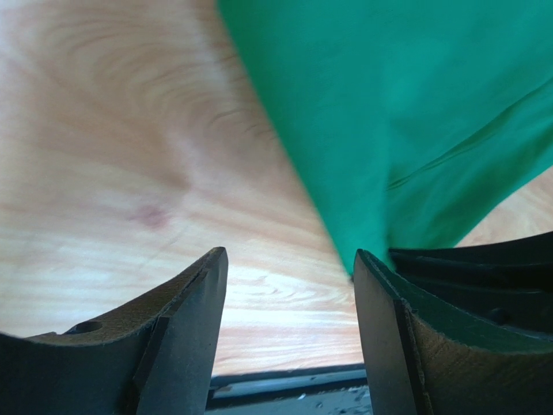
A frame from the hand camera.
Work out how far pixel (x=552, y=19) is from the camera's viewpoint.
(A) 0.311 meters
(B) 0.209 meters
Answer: B
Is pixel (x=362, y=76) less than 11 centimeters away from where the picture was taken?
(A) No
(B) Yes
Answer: A
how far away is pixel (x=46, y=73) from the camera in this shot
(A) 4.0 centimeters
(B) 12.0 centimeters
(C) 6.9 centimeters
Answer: B
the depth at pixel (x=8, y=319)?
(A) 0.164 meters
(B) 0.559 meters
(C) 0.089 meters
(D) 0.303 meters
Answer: A
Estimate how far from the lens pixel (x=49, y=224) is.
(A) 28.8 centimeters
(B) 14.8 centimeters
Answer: B
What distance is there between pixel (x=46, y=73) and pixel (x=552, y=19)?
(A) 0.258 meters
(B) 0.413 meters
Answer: A
